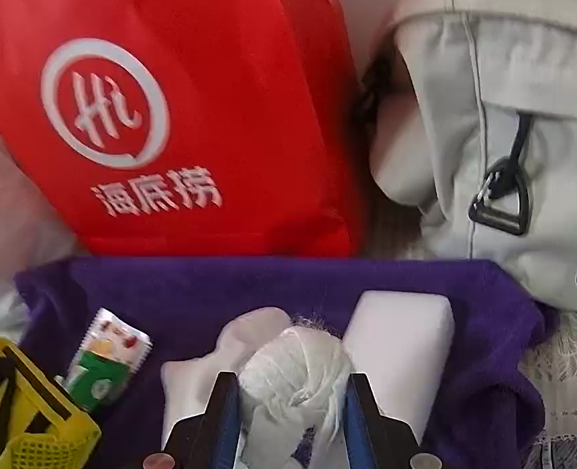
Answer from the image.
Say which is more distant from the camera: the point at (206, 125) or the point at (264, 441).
The point at (206, 125)

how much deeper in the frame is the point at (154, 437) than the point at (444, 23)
2.1 inches

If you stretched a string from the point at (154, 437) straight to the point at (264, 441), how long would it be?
5.5 inches

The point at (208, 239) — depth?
10.4 inches

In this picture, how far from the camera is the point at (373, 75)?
10.0 inches

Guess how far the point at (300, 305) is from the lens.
9.8 inches

